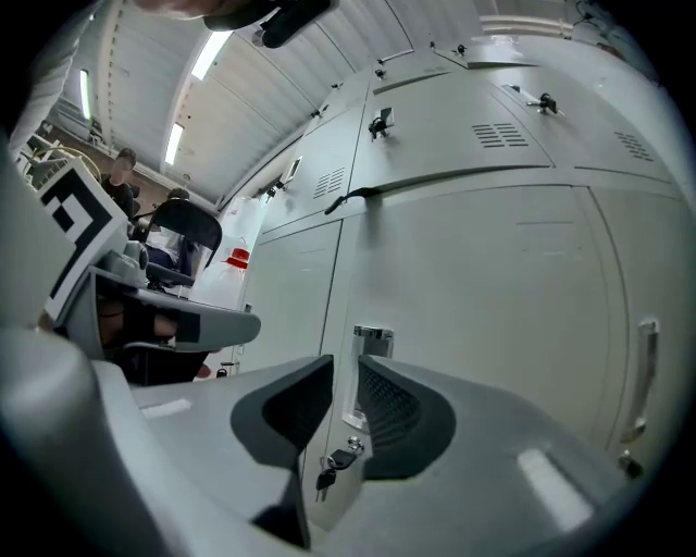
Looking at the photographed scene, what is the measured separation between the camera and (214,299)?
390 millimetres

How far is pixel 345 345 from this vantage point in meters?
0.173

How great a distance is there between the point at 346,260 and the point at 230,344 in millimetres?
154

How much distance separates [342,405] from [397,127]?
430mm

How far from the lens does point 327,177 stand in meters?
0.299

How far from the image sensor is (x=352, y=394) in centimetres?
15.1

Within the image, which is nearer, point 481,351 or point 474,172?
point 481,351

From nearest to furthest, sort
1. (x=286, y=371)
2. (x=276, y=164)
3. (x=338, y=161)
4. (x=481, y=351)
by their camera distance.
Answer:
(x=286, y=371) → (x=481, y=351) → (x=338, y=161) → (x=276, y=164)

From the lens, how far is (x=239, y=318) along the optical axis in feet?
0.365

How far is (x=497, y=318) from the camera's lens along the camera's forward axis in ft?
0.337

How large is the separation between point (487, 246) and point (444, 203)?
6.6cm

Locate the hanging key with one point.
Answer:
(333,462)

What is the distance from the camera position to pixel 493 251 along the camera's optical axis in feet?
0.384

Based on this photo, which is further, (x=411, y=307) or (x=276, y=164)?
(x=276, y=164)

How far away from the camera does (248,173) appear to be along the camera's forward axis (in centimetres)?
231.9

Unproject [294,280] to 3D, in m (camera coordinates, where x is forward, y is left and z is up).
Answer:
(0.256, 0.083, -0.007)

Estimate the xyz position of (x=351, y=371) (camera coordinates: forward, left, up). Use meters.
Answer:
(0.161, -0.006, -0.103)

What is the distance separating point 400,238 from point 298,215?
22.3 centimetres

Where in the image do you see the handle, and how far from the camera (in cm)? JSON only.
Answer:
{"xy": [372, 339], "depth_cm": 15.7}
